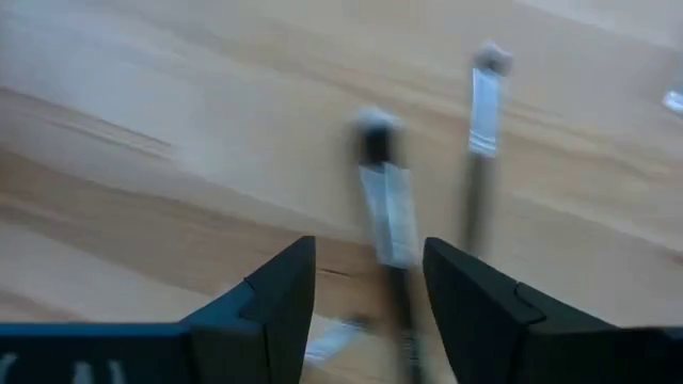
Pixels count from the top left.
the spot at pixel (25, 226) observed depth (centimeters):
17.9
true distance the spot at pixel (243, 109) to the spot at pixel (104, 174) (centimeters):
8.1
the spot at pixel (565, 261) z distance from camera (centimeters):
16.0
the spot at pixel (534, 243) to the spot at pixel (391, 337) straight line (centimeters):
8.1
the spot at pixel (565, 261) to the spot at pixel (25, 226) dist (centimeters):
27.1
